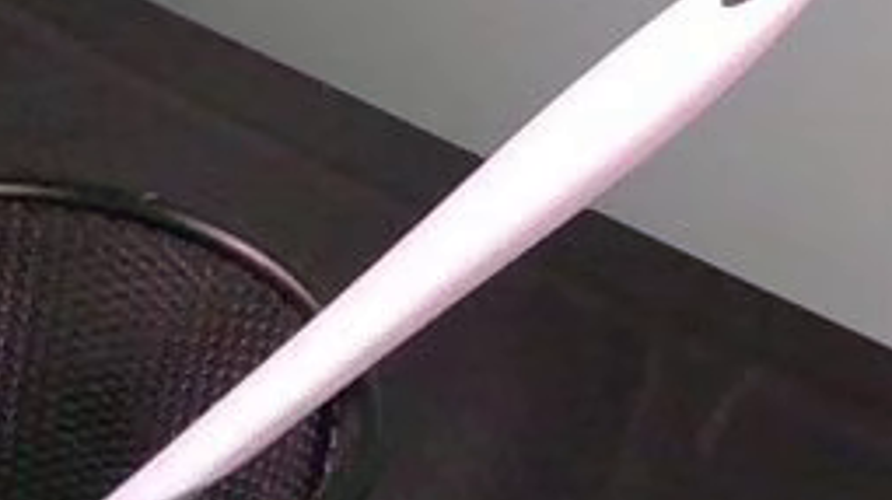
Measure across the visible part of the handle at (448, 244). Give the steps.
Physical span ~ 1.2 cm
Edge pixels: (426, 217), (479, 282)
Span in the image = sqrt((479 - 426)**2 + (282 - 217)**2) = 84 px
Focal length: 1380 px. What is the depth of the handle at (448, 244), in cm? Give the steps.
Depth = focal length * physical span / span in the image = 1380 * 1.2 / 84 = 19.7 cm
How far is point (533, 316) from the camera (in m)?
0.387
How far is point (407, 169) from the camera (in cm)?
42.6
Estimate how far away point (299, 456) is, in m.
0.203
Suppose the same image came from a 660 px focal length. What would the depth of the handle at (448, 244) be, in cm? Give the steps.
Depth = focal length * physical span / span in the image = 660 * 1.2 / 84 = 9.4 cm
